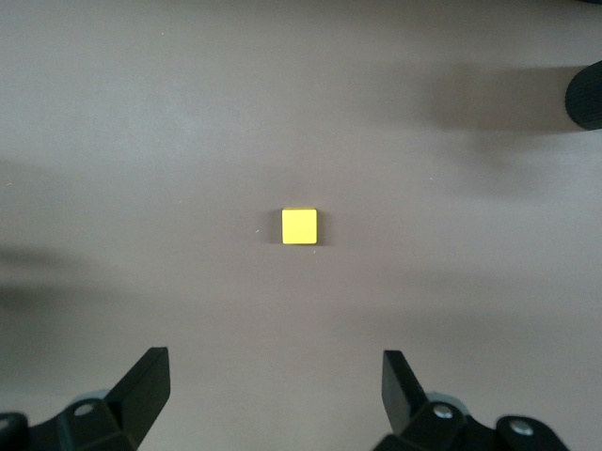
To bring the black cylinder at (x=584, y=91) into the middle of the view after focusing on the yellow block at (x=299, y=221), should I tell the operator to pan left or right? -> Right.
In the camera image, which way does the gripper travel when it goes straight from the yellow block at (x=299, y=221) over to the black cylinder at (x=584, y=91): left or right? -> Right.
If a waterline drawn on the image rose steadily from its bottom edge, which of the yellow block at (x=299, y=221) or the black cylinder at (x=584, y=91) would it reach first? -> The yellow block.
